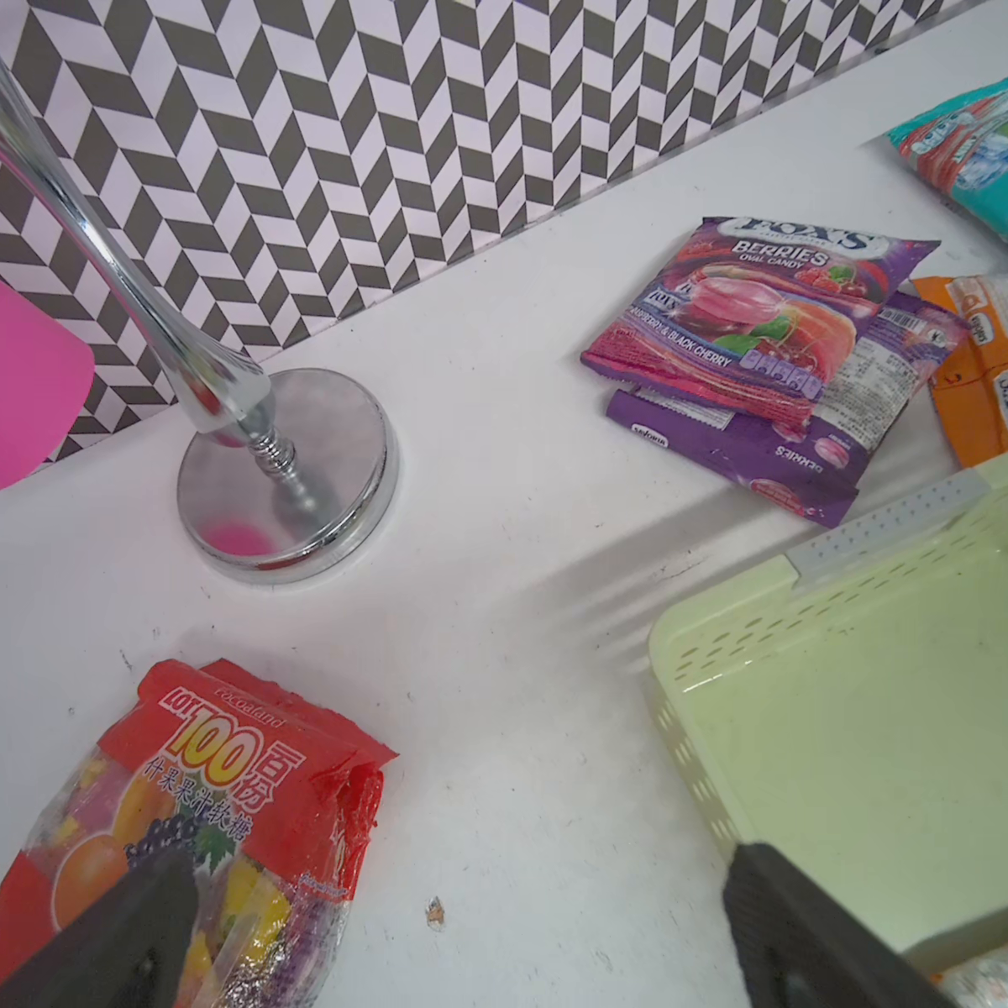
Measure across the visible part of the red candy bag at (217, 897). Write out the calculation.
True size ~ 16.5 cm
Edge pixels: (42, 812), (335, 955)
Size in the image = sqrt((335 - 42)**2 + (955 - 812)**2) = 326 px
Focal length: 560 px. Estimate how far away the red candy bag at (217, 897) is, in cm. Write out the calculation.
Distance = focal length * true size / size in the image = 560 * 16.5 / 326 = 28.3 cm
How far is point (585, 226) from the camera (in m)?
0.455
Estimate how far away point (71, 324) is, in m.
0.392
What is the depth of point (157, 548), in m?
0.406
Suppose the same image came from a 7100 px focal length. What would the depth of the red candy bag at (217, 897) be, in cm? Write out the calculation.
Distance = focal length * true size / size in the image = 7100 * 16.5 / 326 = 359.4 cm
